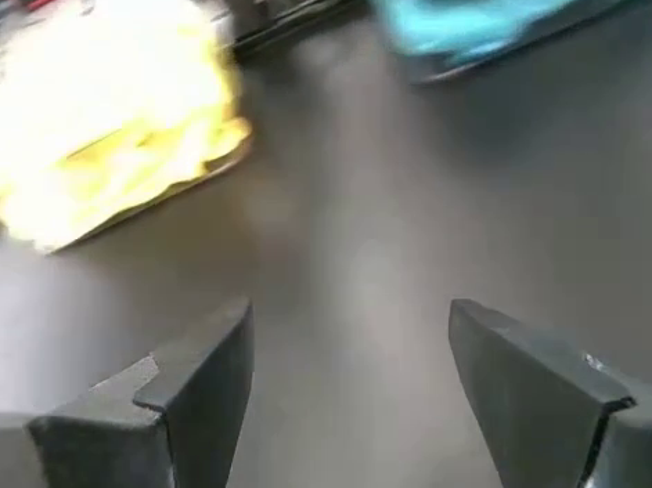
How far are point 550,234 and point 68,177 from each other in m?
0.351

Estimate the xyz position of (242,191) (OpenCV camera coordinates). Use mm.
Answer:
(-68, -43, 367)

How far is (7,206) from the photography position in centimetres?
37.3

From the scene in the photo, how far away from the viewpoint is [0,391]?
13.69 inches

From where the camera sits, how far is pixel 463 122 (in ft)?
1.064

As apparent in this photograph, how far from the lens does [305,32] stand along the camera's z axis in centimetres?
45.7

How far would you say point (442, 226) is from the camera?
0.940 feet

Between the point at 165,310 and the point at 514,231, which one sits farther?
the point at 165,310

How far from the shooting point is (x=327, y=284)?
0.294 metres

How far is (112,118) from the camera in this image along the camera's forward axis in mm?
337

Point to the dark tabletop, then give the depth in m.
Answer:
(345,273), 0.293 m

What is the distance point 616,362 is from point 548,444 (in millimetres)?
179

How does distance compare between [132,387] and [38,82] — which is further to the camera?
[38,82]

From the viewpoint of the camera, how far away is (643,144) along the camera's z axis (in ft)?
0.879

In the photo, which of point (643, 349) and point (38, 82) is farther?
point (38, 82)

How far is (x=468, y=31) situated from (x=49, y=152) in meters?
0.324

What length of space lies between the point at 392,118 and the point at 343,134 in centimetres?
4.0

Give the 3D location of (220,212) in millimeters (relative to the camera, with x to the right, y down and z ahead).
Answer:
(-86, -26, 364)
